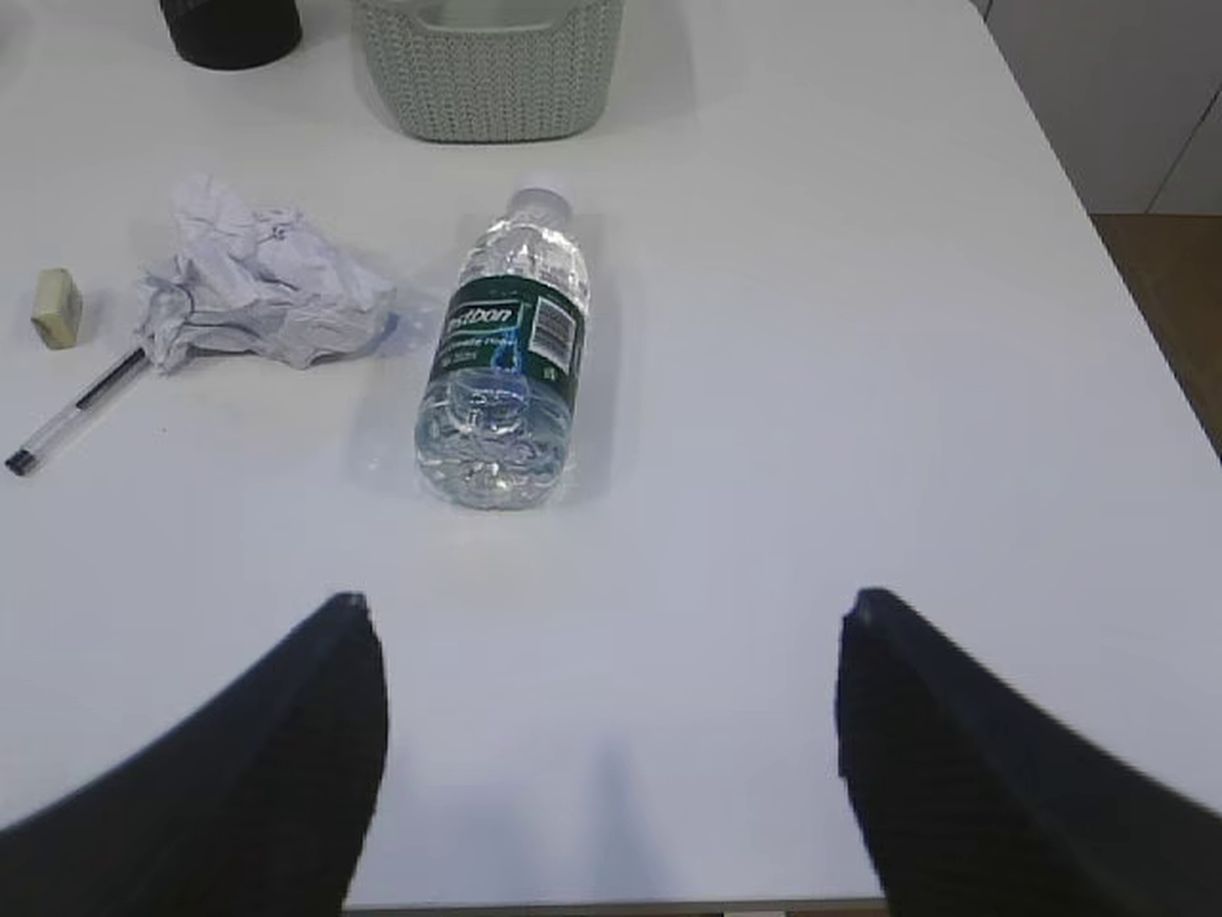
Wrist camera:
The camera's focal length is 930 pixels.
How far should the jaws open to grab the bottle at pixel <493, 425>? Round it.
Around 6 centimetres across.
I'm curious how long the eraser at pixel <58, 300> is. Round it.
It measures roughly 4 centimetres.
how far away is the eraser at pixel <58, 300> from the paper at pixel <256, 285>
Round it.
The distance is about 11 centimetres.
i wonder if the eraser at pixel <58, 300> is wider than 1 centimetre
yes
